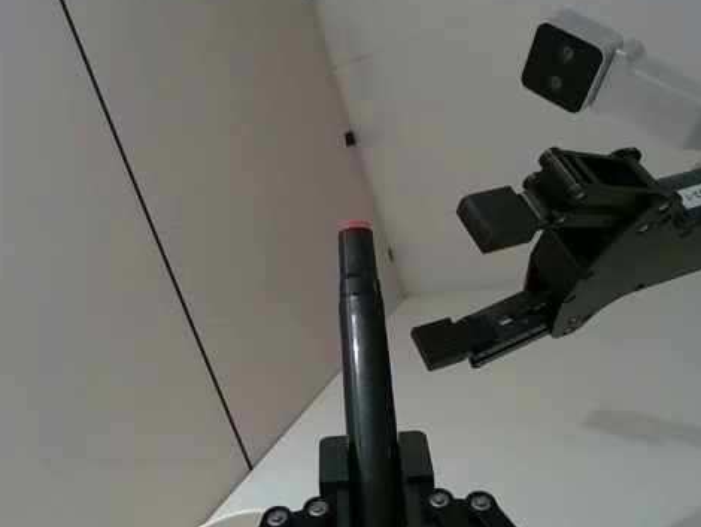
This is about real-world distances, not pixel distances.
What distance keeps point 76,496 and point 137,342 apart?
0.393ft

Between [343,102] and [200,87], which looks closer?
[200,87]

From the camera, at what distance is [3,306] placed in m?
0.385

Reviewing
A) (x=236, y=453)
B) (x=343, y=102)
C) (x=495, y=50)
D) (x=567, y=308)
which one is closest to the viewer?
(x=567, y=308)

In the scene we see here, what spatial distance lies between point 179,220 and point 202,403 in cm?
16.6

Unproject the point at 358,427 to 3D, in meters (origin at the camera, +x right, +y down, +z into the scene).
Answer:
(0.002, 0.049, 0.176)

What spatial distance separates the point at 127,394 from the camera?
46.0cm

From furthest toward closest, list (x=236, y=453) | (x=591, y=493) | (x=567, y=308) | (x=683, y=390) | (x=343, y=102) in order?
1. (x=343, y=102)
2. (x=236, y=453)
3. (x=683, y=390)
4. (x=591, y=493)
5. (x=567, y=308)

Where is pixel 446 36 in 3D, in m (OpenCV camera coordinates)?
(0.120, -0.284, 0.731)

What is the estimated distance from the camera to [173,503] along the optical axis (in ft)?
1.589

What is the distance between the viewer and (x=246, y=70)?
2.114 ft

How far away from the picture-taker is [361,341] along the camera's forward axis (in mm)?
188

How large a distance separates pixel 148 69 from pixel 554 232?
42.3 cm

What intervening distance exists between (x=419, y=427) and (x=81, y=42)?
0.436 meters

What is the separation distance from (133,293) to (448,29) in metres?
0.500

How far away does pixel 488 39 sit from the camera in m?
0.712

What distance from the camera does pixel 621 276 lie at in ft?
0.773

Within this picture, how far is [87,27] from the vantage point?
46.9 centimetres

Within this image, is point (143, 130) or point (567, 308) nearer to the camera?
point (567, 308)

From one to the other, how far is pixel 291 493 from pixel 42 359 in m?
0.223

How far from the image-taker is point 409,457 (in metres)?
0.172

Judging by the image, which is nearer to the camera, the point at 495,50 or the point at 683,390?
the point at 683,390

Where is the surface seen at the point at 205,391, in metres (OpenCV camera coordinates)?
(-0.131, 0.116, 0.531)
